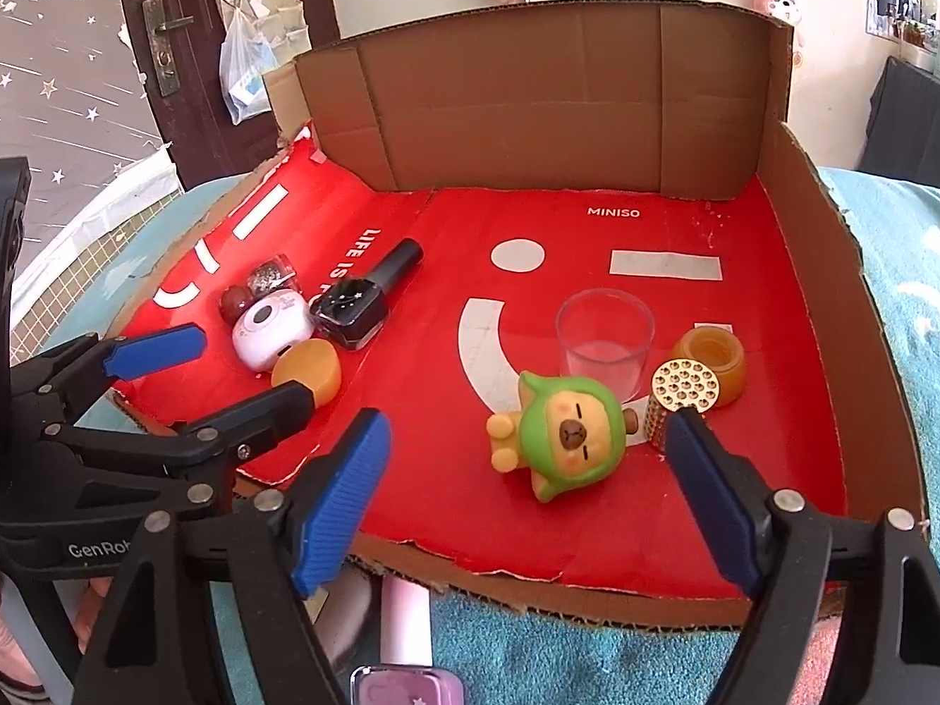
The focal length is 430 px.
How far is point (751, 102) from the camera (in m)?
0.226
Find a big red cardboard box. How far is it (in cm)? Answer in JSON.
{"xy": [668, 97], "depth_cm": 24.1}
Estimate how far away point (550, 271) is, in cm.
24.9
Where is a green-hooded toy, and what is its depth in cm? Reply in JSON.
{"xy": [570, 428], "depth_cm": 13.5}
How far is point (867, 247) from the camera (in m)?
0.241
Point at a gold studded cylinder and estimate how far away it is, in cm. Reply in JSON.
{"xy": [680, 383], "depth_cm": 14.8}
